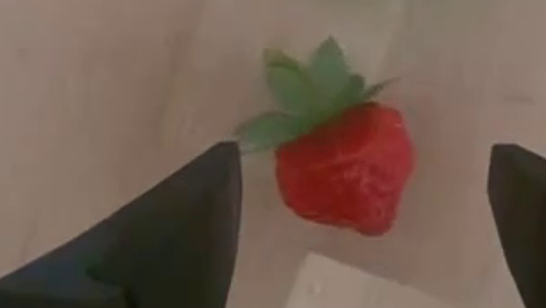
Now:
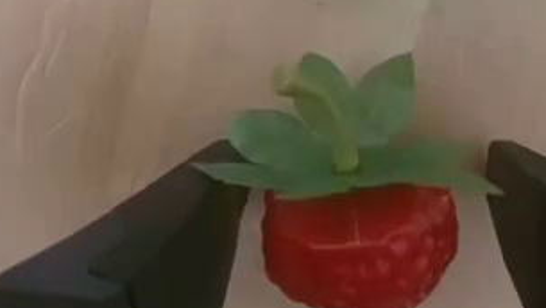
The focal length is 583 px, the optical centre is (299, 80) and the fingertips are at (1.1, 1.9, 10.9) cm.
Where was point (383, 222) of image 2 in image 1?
[356, 139]
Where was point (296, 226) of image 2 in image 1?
[298, 155]
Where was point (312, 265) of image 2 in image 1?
[311, 181]
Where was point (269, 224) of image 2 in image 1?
[280, 160]
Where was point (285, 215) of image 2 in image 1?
[290, 150]
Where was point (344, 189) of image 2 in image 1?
[328, 117]
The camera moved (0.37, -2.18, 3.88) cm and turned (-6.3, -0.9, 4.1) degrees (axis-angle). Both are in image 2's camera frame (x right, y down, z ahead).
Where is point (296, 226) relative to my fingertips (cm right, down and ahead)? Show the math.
Match in image 1: (298, 155)
Lens distortion: small
With the camera's turn undone = (298, 155) rotated by (6.3, 0.9, -4.1) degrees = (310, 90)
Disparity in y = 90 - 226 = -136 px
Pixels from centre = 90 - 80 = 10 px
Depth = (focal length * move down - pixels from centre * move ahead) / disparity = (583 * (-2.18) - 10 * 3.88) / (-136) = (-1270.94 - 38.8) / (-136) = -1309.74 / (-136) = 9.6 cm
Right of the camera = (x - centre x) * depth / focal length = (296 - 299) * 9.6 / 583 = 0.0 cm
Down from the camera = (y - centre y) * depth / focal length = (226 - 80) * 9.6 / 583 = 2.4 cm
From the fingertips = (right, down, depth) - fingertips = (0.0, 2.4, 9.6) - (1.1, 1.9, 10.9) = (-1.1, 0.5, -1.3) cm
Would closing now pinch that exact spot? yes
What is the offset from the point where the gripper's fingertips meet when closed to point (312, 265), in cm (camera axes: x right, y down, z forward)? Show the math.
Match in image 1: (311, 181)
Lens distortion: small
With the camera's turn undone = (311, 181) rotated by (6.3, 0.9, -4.1) degrees = (325, 115)
Disparity in y = 115 - 265 = -150 px
Pixels from centre = 115 - 80 = 35 px
Depth = (focal length * move down - pixels from centre * move ahead) / disparity = (583 * (-2.18) - 35 * 3.88) / (-150) = (-1270.94 - 135.8) / (-150) = -1406.74 / (-150) = 9.4 cm
Right of the camera = (x - centre x) * depth / focal length = (312 - 299) * 9.4 / 583 = 0.2 cm
Down from the camera = (y - centre y) * depth / focal length = (265 - 80) * 9.4 / 583 = 3.0 cm
From the fingertips = (right, down, depth) - fingertips = (0.2, 3.0, 9.4) - (1.1, 1.9, 10.9) = (-0.9, 1.1, -1.5) cm
Would closing now pinch that exact spot? yes
